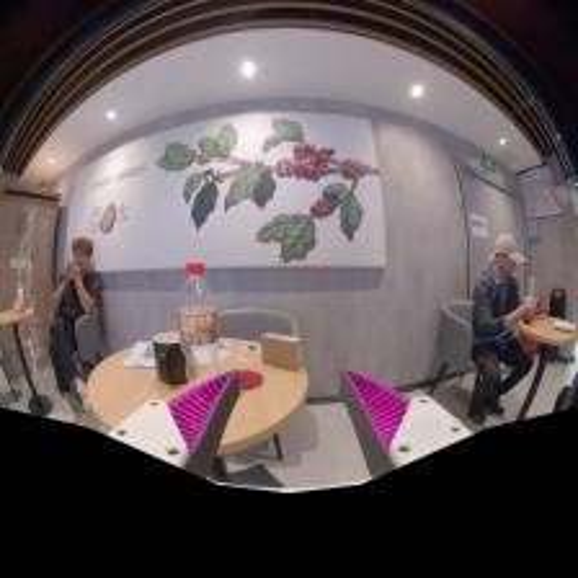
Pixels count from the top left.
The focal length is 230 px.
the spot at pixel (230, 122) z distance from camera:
1.3 metres
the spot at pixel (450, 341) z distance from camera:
1.3 metres
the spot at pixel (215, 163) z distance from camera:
1.4 metres
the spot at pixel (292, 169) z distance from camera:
1.4 metres
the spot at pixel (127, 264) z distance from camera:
1.4 metres
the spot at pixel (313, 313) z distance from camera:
1.5 metres
